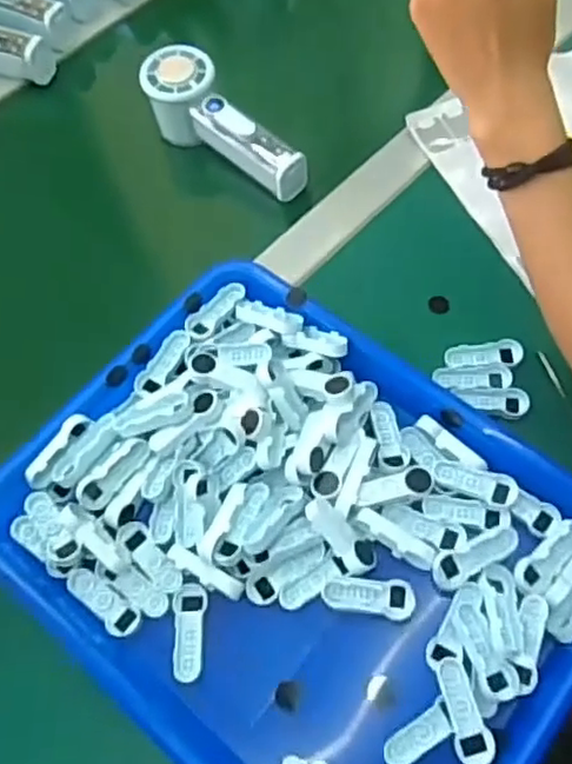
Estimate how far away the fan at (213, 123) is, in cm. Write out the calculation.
Edge pixels: (148, 55), (290, 202)
True size ≈ 16.5 cm
Size in pixels = √((290 − 148)² + (202 − 55)²) = 204 px
Focal length ≈ 730 px
Depth = focal length × true size / size in pixels = 730 × 16.5 / 204 = 59.0 cm
